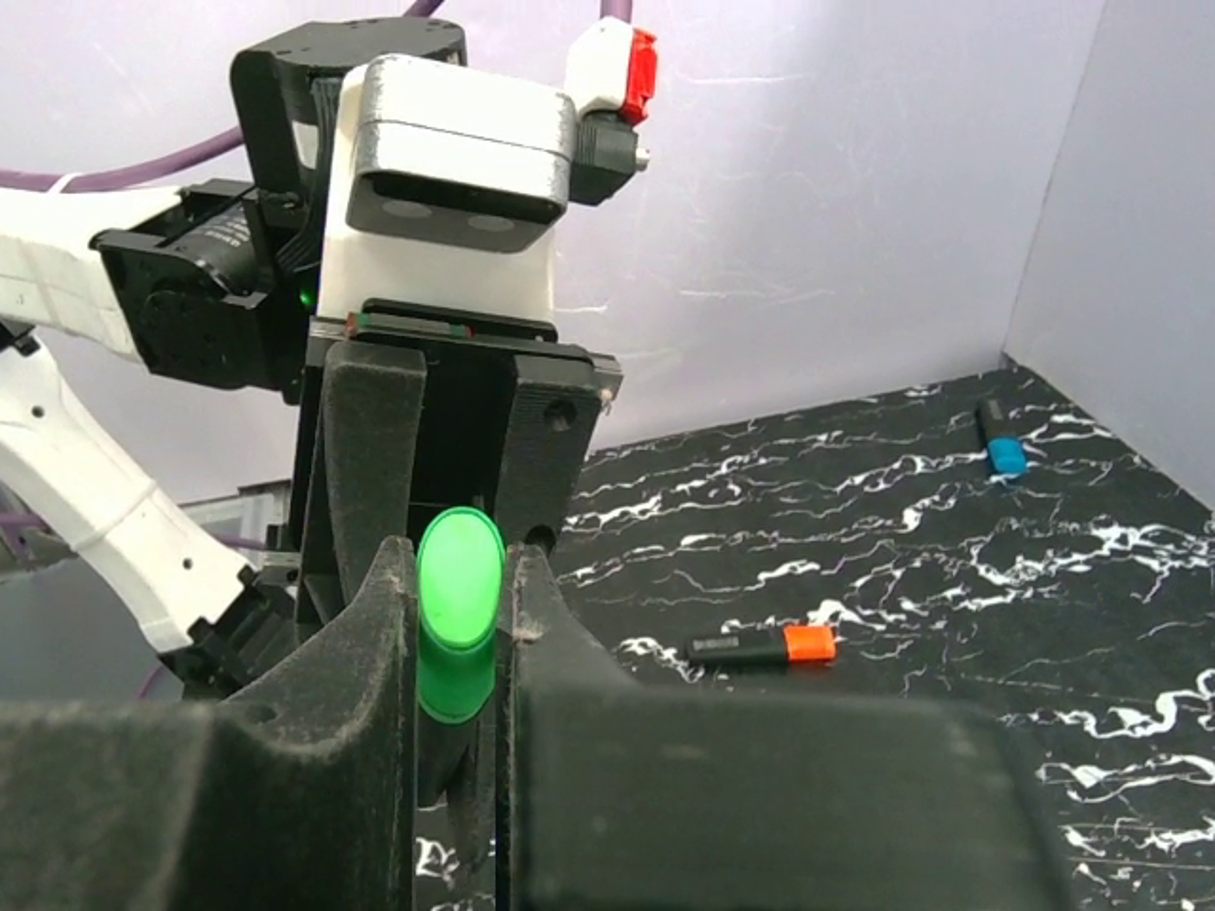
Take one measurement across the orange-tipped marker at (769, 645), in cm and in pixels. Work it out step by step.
Actual size ≈ 10.7 cm
Endpoints: (685, 650), (833, 642)
Apparent size = sqrt((833 - 685)^2 + (650 - 642)^2) = 148 px
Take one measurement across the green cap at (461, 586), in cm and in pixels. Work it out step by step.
Actual size ≈ 3.4 cm
Endpoints: (461, 507), (461, 722)
Apparent size = 722 - 507 = 215 px
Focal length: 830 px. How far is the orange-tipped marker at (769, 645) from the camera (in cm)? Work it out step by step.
Depth = focal length * actual size / apparent size = 830 * 10.7 / 148 = 60.0 cm
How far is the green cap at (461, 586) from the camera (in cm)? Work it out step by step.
Depth = focal length * actual size / apparent size = 830 * 3.4 / 215 = 13.1 cm
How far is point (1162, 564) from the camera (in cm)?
64.1
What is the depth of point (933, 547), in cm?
68.1
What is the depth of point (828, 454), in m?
0.785
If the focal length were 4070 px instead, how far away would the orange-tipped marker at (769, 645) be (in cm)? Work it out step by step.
Depth = focal length * actual size / apparent size = 4070 * 10.7 / 148 = 294.2 cm
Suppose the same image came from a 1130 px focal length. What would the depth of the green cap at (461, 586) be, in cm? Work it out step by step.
Depth = focal length * actual size / apparent size = 1130 * 3.4 / 215 = 17.9 cm
